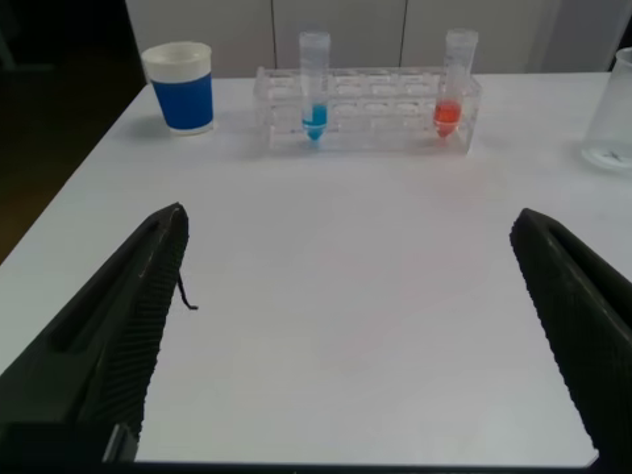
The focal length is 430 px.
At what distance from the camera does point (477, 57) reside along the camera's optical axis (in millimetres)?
1179

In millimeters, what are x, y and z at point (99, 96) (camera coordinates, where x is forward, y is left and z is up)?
(2571, 1329, 861)

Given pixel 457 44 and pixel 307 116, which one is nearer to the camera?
pixel 457 44

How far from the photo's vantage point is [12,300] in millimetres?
323

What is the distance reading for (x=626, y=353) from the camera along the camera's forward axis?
7.4 cm

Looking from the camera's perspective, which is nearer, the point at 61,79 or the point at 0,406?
the point at 0,406

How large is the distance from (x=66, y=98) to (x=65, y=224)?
2.659 metres

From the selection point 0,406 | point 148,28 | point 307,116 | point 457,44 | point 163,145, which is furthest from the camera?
point 148,28

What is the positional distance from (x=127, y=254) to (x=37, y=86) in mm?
3298

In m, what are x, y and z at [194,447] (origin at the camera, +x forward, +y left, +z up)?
(0.241, 0.070, -0.120)

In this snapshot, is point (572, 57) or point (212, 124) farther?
point (572, 57)

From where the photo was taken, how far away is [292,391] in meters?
0.266

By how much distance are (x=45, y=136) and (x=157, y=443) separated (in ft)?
8.050

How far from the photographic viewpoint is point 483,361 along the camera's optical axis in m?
0.281

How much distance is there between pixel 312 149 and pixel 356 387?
0.964 ft

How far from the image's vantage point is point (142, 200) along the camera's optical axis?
1.371 feet

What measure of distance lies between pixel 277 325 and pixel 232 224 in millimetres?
124

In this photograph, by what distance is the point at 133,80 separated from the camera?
2745 mm

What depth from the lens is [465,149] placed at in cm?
47.7

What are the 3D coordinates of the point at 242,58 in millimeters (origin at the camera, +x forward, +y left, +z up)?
(1313, 227, 554)

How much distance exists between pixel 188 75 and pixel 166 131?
0.086 metres

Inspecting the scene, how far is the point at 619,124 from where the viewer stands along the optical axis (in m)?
0.427

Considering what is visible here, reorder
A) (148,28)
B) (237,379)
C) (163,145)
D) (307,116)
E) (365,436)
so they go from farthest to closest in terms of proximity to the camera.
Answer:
(148,28) → (163,145) → (307,116) → (237,379) → (365,436)
